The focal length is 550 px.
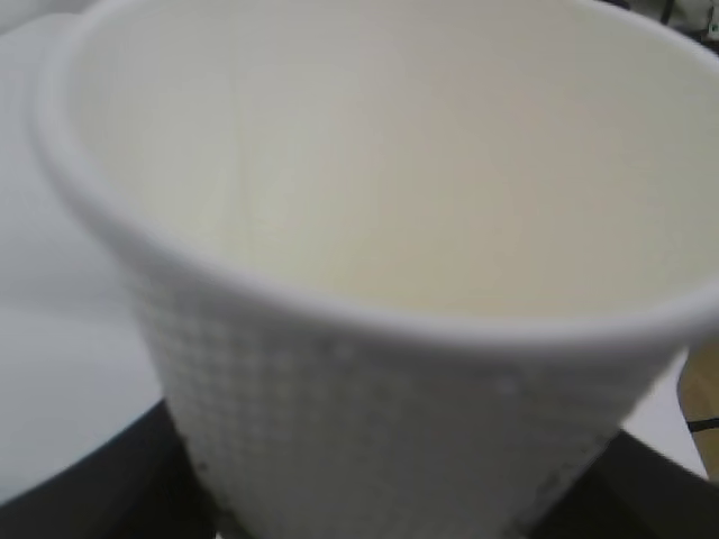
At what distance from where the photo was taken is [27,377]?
247mm

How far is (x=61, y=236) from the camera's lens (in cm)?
33.5

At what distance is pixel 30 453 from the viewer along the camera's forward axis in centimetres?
21.8

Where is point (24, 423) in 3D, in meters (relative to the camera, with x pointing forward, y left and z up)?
(0.228, 0.137, -0.071)

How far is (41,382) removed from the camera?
9.69 inches

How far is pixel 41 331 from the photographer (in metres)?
0.270

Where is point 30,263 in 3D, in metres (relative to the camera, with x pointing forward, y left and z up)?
(0.312, 0.184, -0.007)

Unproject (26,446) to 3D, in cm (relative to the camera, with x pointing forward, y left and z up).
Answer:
(22.0, 13.2, -7.7)

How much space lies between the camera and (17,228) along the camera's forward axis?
0.336 m

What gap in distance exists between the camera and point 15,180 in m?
0.377

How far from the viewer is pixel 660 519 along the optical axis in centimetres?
6.7

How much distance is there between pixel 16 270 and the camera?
30.7 centimetres
